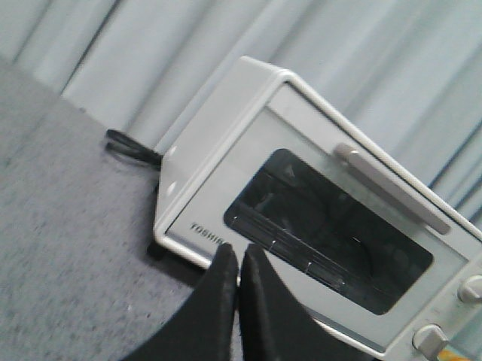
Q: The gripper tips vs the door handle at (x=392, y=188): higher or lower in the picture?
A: lower
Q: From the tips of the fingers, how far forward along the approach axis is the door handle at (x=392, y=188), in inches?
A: 8.9
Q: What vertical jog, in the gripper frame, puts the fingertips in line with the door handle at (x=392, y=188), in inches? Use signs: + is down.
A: 2.9
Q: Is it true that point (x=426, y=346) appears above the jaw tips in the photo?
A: no
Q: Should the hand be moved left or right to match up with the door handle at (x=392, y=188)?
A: right
